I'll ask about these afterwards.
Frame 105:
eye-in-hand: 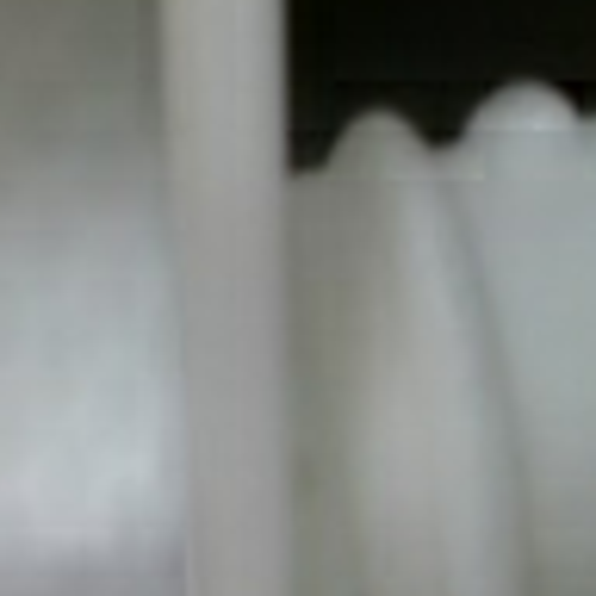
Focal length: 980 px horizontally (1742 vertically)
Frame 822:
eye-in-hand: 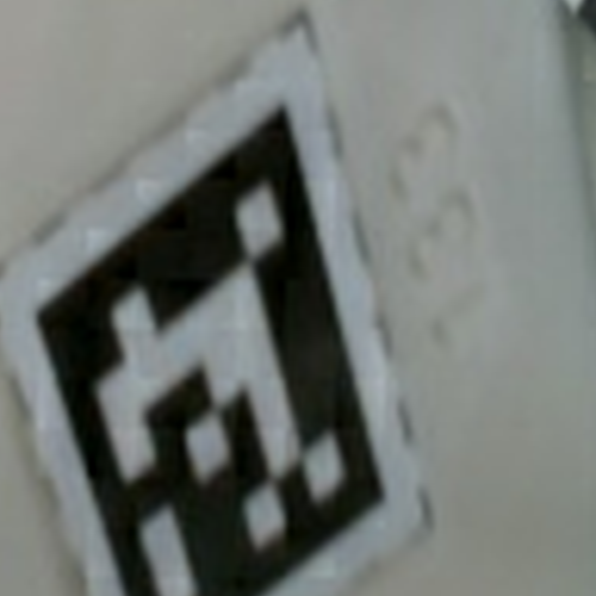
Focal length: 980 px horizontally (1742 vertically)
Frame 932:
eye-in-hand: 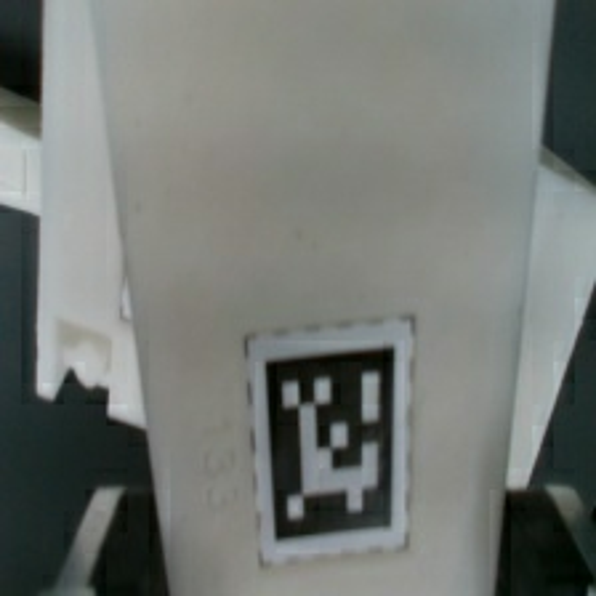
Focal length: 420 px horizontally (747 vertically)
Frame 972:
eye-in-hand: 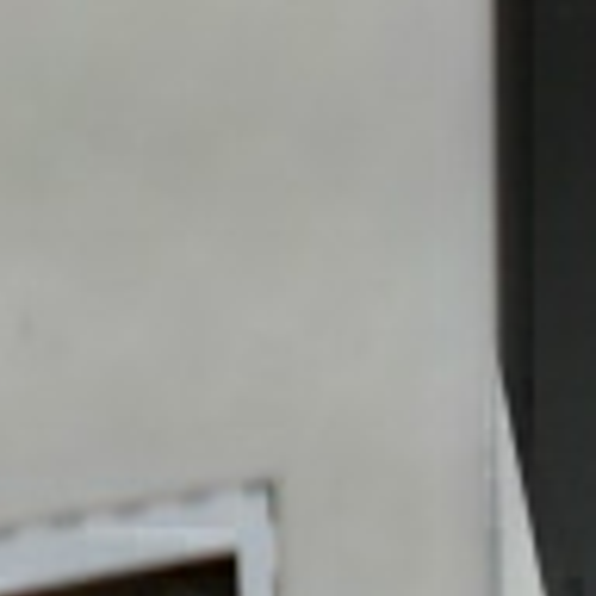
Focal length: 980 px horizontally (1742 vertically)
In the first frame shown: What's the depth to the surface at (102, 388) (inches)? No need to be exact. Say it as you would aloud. four inches
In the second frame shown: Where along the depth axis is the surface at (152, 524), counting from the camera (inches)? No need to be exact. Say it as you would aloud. three inches
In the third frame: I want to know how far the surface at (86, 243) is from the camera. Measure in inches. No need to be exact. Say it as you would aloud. four inches
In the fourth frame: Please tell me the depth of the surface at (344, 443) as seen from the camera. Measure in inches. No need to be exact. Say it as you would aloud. three inches
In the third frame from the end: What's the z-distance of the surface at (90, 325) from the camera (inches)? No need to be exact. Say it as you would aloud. three inches
